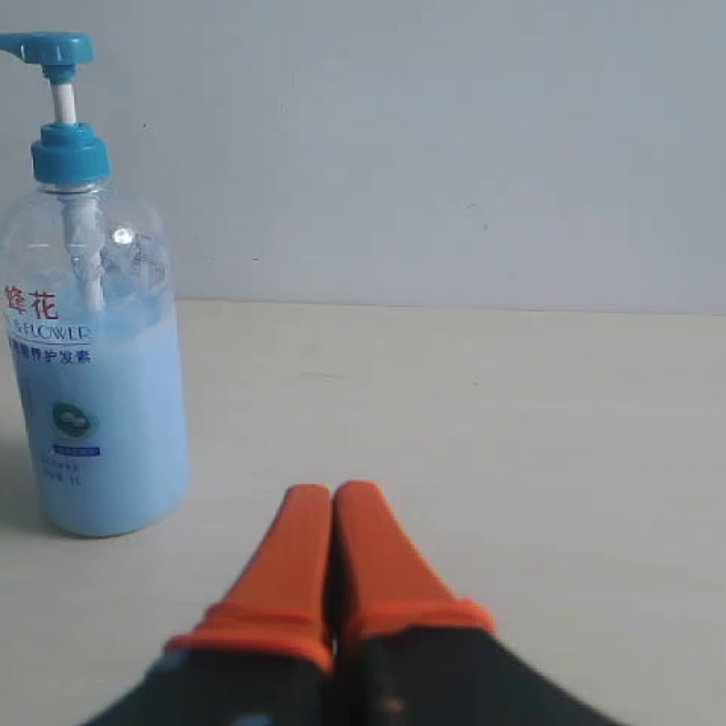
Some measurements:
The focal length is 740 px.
Do you know how far the fingertips are from the bottle at (85, 265) in centimeters? Number only.
27.5
